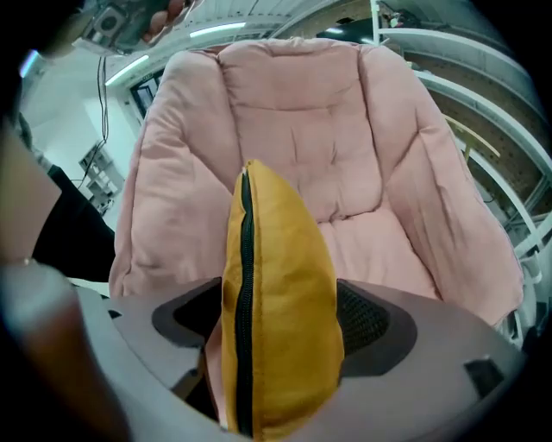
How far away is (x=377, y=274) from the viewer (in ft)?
0.735

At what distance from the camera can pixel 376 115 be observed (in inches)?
8.84

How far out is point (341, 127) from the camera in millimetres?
264

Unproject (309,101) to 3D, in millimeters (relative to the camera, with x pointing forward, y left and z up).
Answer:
(241, -79, 279)

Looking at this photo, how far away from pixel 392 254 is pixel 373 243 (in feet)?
0.163

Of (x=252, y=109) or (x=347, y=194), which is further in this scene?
(x=347, y=194)

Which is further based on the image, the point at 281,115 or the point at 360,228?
the point at 360,228

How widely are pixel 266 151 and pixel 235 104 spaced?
0.133m

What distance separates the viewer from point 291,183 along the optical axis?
313 mm

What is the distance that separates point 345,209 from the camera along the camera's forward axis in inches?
12.56

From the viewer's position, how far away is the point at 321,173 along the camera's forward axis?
305mm

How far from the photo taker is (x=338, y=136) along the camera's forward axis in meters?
0.273

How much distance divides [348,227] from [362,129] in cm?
25.7

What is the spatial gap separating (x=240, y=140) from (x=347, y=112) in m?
0.274

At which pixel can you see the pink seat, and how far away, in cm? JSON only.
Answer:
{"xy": [293, 129], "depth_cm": 26.9}

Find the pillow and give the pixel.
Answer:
(284, 284)

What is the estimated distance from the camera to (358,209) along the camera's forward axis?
0.310 m

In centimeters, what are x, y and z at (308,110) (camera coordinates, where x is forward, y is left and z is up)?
(25.6, -7.9, 26.4)
